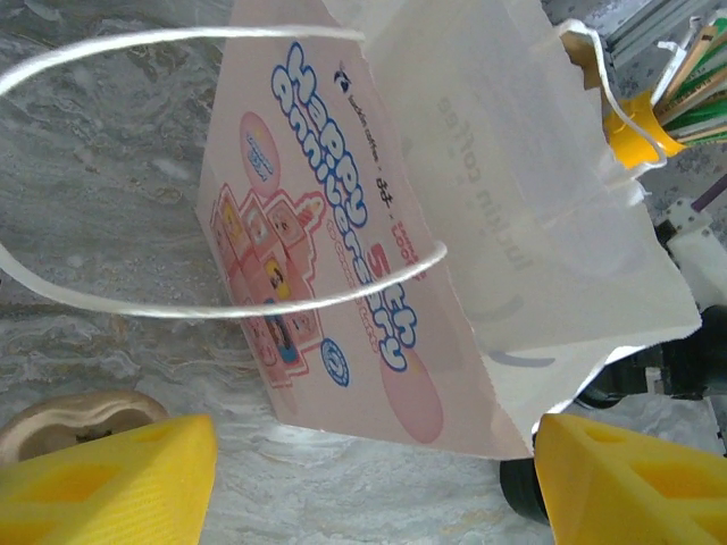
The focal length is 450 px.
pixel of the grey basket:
Not in view.
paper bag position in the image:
(489, 227)
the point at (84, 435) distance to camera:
12 inches.
